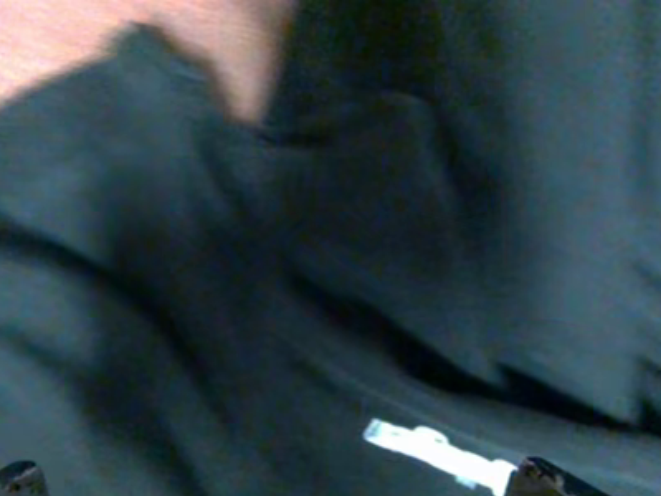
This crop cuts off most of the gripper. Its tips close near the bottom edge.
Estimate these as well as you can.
My fingers vs the navy garment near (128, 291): how far apart, left to right, in centimetres?
Answer:
left: 4.7 cm
left or right of the gripper, the white tag?
Answer:
right
distance camera the white tag
I need it in centimetres.
Answer:
18.7 cm
From where this photo was taken, how far away is the navy garment, in centimetres?
Answer:
16.9 cm
